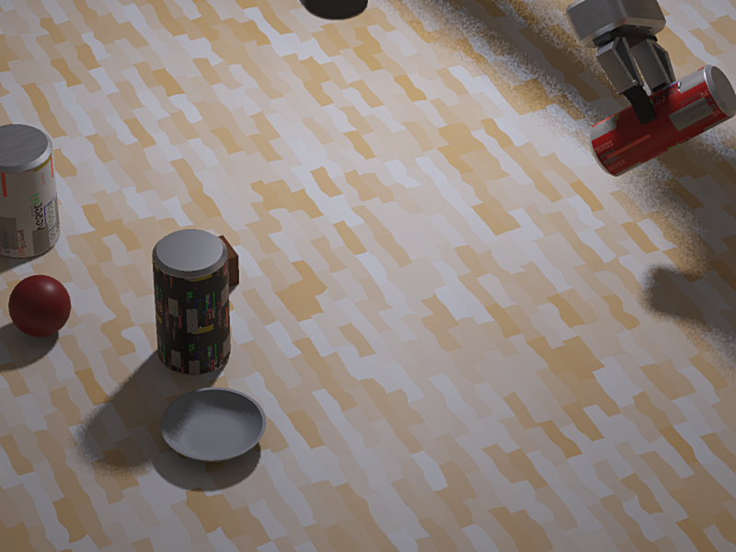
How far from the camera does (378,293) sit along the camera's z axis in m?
2.15

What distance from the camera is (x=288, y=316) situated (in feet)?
6.95

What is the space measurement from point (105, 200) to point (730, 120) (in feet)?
2.13

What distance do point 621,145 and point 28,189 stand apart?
549 mm

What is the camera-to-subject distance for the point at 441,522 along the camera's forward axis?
6.295ft

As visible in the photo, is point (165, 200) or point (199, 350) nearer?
point (199, 350)

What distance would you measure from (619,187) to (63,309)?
22.75 inches

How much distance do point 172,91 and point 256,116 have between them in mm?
99

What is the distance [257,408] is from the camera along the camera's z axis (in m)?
2.00

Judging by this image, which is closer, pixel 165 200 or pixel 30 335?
pixel 30 335

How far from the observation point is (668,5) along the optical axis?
2.53 metres

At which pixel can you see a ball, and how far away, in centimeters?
(40, 305), 205.3 centimeters

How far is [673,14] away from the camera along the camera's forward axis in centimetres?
251.7

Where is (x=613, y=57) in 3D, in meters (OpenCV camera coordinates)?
(0.220, -0.196, 2.051)

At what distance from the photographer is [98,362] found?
6.774 ft

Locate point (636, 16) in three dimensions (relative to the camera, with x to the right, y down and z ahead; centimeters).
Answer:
(24.4, -23.6, 208.1)

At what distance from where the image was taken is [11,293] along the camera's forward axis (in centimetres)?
207.3

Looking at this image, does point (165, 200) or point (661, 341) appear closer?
point (661, 341)
